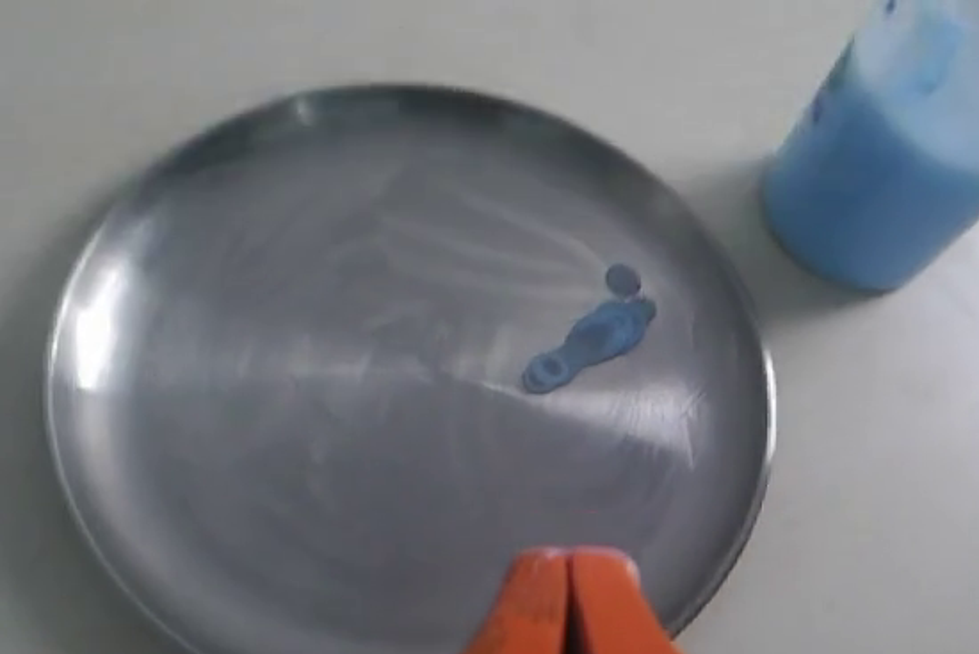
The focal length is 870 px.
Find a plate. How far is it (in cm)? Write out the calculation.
Location: (358, 375)
Opposite edges: (68, 502), (739, 280)
Apparent size = √((739 − 68)² + (502 − 280)²) = 707 px
True size ≈ 25.8 cm
Distance = focal length × true size / apparent size = 870 × 25.8 / 707 = 31.7 cm
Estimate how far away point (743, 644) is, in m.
0.315
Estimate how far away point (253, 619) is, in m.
0.281
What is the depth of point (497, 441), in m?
0.329
